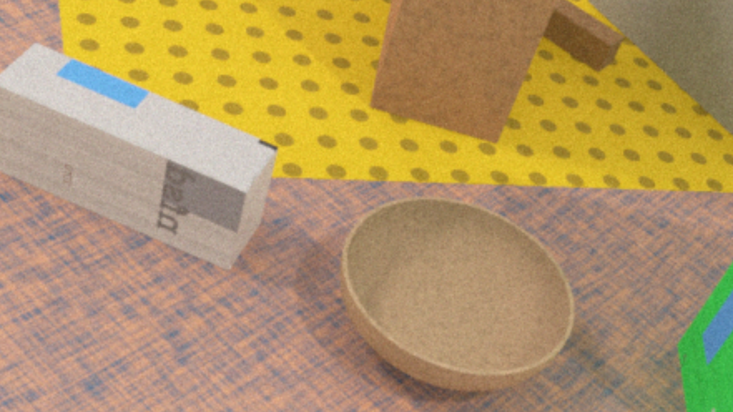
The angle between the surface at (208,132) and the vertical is 90°.
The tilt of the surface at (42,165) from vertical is 0°.
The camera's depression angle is 40°.
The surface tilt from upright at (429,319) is 90°.
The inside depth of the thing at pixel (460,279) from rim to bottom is 23 mm.
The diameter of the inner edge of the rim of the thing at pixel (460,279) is 89 mm.
